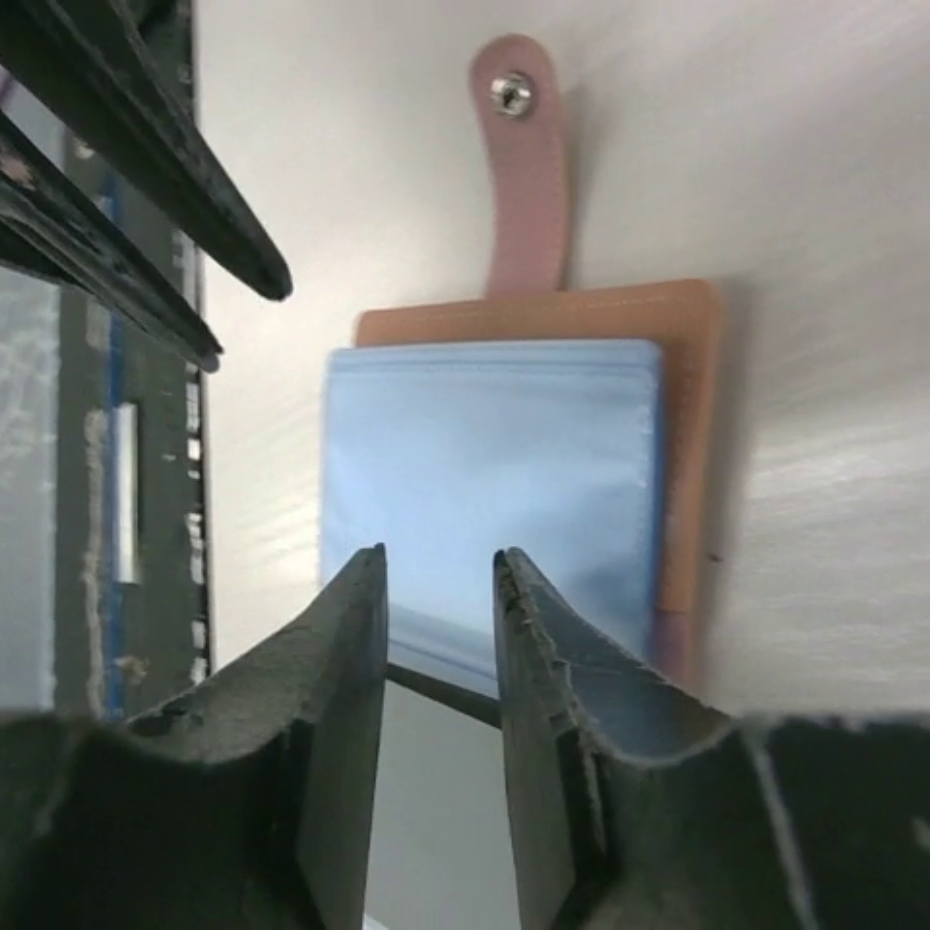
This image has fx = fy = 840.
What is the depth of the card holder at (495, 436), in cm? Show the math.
Real size ≈ 7.2 cm
Opposite edges: (492, 343), (492, 694)
Apparent size = 694 − 343 = 351 px
Depth = focal length × real size / apparent size = 840 × 7.2 / 351 = 17.2 cm
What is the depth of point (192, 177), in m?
0.13
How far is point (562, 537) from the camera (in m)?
0.16
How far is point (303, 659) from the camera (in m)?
0.09
